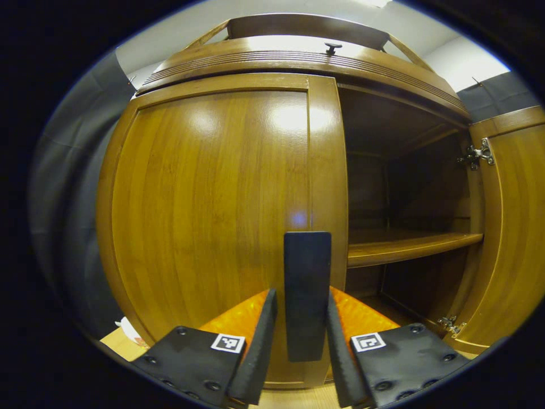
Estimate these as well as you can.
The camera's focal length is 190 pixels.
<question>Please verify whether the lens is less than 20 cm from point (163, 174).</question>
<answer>Yes</answer>
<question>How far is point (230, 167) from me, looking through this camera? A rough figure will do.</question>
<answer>15 cm</answer>
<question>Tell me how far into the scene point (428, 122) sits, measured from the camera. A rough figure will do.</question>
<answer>19 cm</answer>
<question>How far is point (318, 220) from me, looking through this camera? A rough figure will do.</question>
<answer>14 cm</answer>
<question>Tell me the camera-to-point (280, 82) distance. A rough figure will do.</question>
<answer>15 cm</answer>
